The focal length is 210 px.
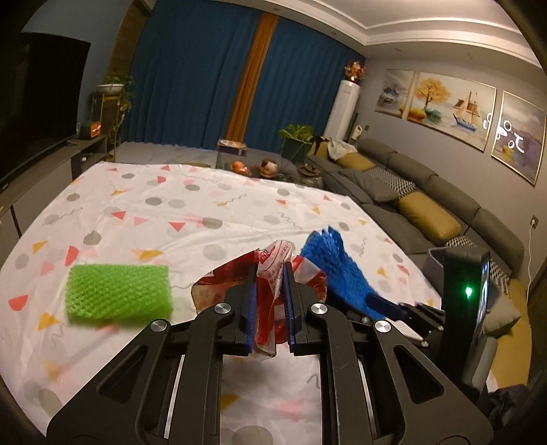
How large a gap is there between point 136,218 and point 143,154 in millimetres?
2539

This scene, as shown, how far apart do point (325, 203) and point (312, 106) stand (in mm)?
3117

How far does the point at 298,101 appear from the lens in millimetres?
2958

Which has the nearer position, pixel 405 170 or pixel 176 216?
pixel 176 216

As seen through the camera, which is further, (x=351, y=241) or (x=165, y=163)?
(x=165, y=163)

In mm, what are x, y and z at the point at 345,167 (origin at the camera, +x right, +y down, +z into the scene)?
(929, -626, 2437)

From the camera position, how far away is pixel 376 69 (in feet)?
8.25

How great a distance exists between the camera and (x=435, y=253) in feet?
1.34

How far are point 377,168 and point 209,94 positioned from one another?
2.50 m

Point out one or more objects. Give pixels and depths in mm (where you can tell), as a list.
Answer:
- blue net (337, 270)
- green foam net (118, 294)
- white cloth (164, 205): 338 mm
- long sofa (427, 212): 1456 mm

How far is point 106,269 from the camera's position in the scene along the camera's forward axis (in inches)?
6.22

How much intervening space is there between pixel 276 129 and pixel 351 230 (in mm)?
3017

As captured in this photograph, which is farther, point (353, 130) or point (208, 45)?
point (353, 130)

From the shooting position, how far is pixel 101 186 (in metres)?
0.32

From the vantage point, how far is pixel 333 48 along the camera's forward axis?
2.53 meters

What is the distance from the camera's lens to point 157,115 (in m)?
2.46

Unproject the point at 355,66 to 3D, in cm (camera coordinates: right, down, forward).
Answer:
(139.2, -250.6, 256.9)

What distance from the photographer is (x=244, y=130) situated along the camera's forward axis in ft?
9.80
